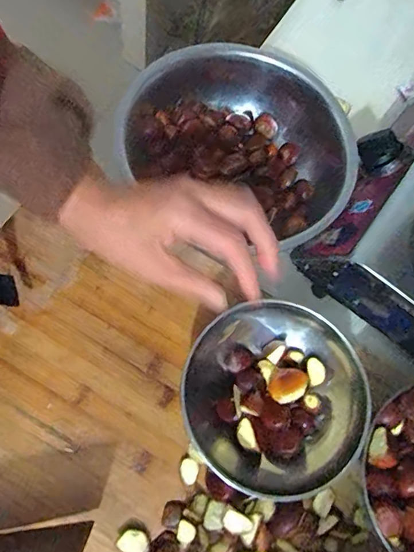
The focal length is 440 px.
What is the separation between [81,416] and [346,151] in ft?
1.191

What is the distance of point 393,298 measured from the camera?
0.382 m

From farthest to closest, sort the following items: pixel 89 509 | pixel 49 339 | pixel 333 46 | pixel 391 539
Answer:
1. pixel 333 46
2. pixel 49 339
3. pixel 89 509
4. pixel 391 539

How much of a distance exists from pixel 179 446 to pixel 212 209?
216 millimetres

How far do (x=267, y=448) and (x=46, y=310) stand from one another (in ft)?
0.767

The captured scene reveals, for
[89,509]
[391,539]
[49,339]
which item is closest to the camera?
[391,539]

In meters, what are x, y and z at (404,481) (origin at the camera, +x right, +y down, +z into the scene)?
(0.148, 0.155, 0.330)

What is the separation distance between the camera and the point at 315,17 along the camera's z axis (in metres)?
0.953

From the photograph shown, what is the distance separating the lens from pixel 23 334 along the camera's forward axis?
0.401 m

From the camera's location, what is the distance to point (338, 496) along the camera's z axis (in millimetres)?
386

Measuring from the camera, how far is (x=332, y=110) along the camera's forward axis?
0.465 m

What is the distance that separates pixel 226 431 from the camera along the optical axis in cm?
37.5

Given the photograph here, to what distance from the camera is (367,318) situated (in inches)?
17.32

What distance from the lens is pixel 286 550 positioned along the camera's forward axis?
359mm

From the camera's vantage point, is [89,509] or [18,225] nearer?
[89,509]

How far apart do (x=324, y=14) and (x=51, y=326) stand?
90.2cm

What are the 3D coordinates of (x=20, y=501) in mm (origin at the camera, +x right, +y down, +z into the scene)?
(-152, 184, 358)

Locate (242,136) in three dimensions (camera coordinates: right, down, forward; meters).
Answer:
(0.041, -0.160, 0.503)

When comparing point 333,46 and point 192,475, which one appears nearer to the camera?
point 192,475

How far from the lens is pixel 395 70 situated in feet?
2.919

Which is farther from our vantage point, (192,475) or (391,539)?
(192,475)

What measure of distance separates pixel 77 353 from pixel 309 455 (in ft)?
0.745

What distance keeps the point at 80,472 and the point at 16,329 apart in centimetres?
13.9
